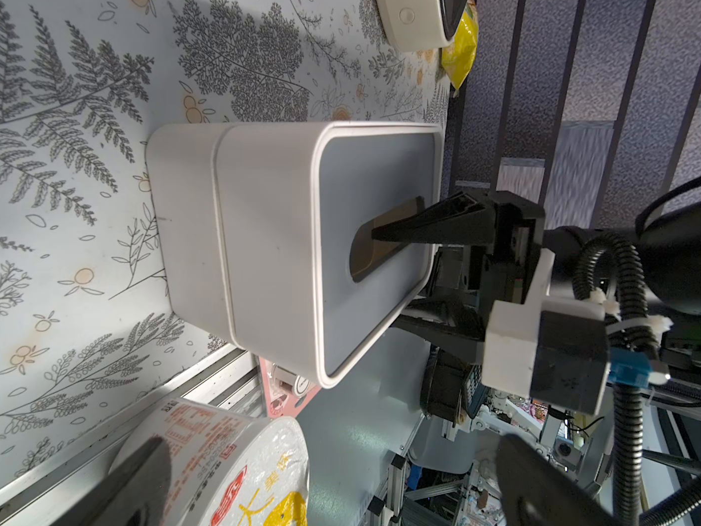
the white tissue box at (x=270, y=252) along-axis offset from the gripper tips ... 7.7 centimetres
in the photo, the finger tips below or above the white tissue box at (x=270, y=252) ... below
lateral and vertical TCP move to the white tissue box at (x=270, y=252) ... left by 2.7 centimetres and up by 2.1 centimetres
